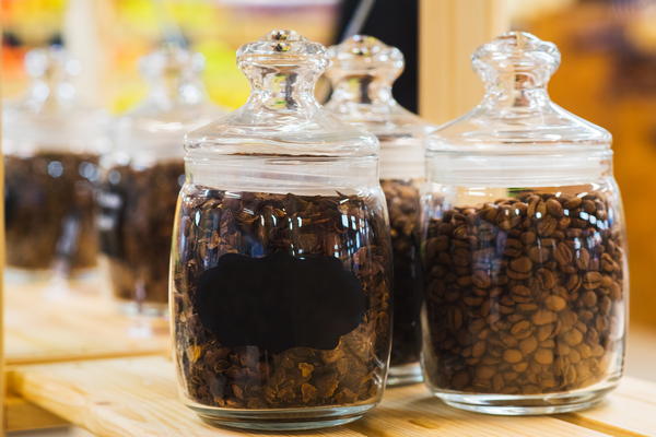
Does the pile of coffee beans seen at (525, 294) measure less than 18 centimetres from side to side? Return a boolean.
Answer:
True
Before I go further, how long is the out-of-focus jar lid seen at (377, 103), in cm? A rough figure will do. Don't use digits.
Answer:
Nine centimetres
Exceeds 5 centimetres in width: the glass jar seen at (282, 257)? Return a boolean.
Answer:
True
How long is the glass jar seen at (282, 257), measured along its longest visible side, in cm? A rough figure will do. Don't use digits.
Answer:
Twenty centimetres
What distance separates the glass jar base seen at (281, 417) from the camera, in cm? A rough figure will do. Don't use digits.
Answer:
Seventy-nine centimetres
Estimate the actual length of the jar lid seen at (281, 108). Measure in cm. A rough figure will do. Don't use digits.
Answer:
Nine centimetres
